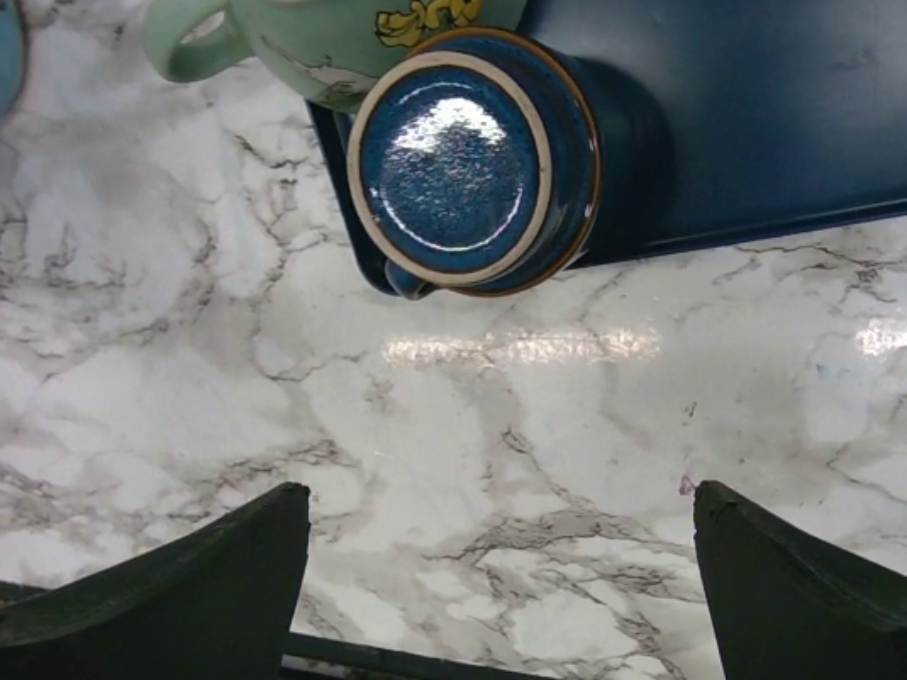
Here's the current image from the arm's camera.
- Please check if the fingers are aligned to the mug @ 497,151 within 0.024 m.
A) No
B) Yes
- A
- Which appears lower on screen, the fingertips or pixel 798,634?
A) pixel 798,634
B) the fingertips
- A
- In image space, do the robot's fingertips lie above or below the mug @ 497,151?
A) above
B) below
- B
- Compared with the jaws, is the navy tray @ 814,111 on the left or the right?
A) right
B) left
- A
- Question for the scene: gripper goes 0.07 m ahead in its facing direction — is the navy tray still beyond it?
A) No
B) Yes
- B
